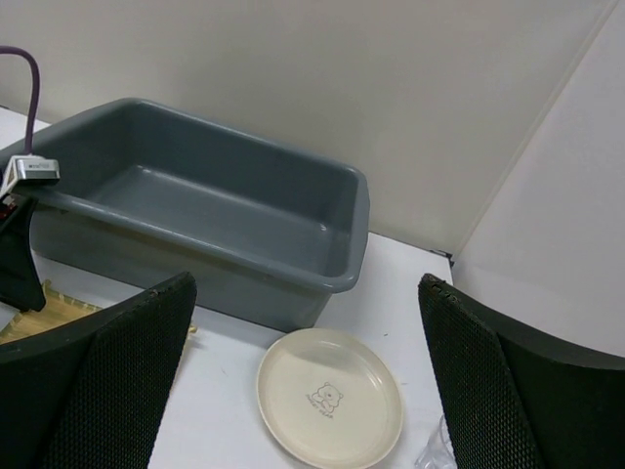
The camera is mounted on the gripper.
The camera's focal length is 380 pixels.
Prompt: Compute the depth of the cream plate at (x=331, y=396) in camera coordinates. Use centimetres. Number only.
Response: 51

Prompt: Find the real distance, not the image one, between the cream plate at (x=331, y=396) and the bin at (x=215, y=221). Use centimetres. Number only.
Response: 40

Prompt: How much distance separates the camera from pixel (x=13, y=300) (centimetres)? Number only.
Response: 39

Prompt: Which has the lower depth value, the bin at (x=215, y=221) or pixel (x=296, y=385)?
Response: pixel (x=296, y=385)

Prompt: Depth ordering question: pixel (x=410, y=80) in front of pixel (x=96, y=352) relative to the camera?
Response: no

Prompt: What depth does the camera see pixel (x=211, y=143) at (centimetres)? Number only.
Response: 77

